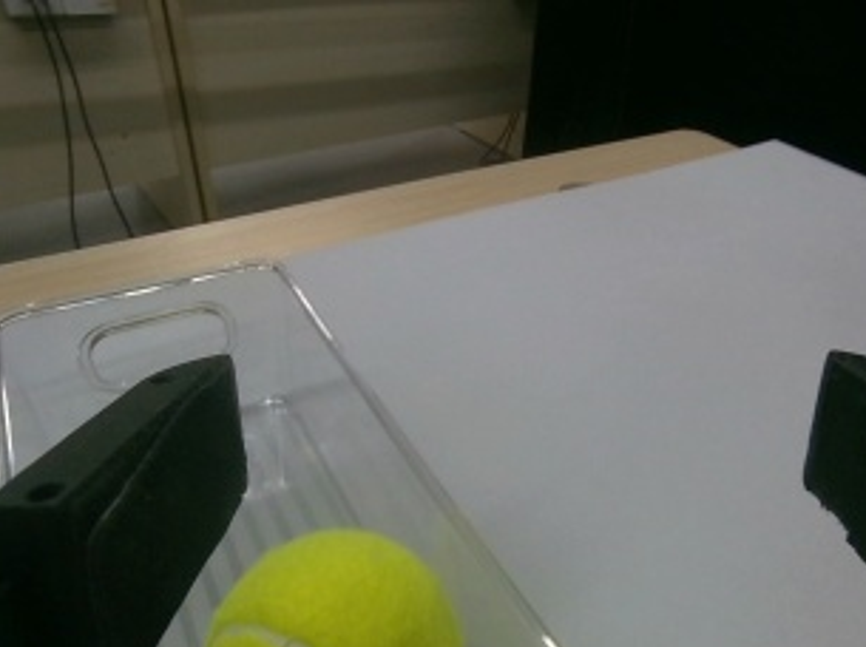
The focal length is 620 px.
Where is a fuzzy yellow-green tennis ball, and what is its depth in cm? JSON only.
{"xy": [336, 614], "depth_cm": 14.4}
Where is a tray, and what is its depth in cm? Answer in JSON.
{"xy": [339, 475], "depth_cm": 25.8}
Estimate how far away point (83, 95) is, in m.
1.192
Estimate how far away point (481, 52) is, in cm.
168.1
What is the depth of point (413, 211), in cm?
49.2
